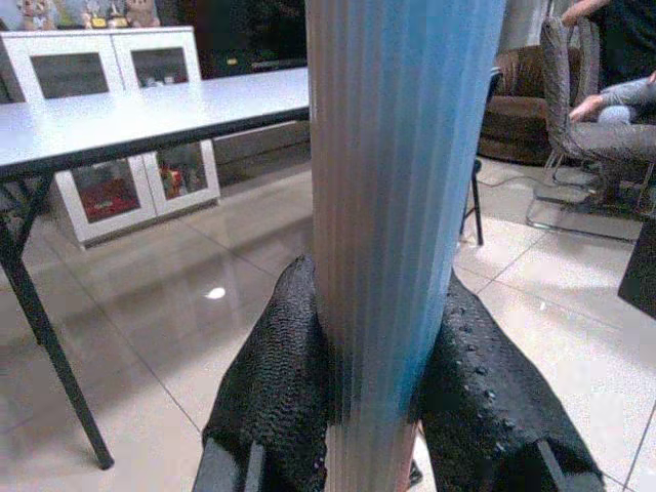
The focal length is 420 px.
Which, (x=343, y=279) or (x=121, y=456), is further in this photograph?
(x=121, y=456)

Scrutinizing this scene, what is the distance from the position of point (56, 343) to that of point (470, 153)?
2.822ft

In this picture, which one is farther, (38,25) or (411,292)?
(38,25)

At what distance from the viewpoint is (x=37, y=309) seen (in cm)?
69.3

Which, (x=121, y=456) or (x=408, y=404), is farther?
(x=121, y=456)

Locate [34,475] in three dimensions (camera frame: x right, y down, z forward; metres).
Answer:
(-0.627, 0.484, 0.878)

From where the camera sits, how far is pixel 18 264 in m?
0.662

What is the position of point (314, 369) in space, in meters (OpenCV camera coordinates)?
(-0.003, 0.019, 0.063)

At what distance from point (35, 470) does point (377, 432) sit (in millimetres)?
1119

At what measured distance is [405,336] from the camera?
63 mm

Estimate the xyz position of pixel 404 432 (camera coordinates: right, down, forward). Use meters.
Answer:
(0.014, 0.037, 0.083)

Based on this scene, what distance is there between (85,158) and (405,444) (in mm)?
761

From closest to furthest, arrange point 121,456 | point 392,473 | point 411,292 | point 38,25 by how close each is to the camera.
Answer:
point 411,292, point 392,473, point 121,456, point 38,25

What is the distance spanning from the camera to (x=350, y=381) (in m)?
0.070

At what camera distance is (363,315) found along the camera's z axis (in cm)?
6.3

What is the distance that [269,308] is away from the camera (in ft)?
0.254

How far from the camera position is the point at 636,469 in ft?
2.819

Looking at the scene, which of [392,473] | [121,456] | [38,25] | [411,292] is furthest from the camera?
[38,25]

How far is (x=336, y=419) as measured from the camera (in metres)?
0.079

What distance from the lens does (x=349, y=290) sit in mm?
63

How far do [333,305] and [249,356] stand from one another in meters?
0.016

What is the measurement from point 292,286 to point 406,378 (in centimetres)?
2.7

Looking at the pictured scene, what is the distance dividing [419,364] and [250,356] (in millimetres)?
27
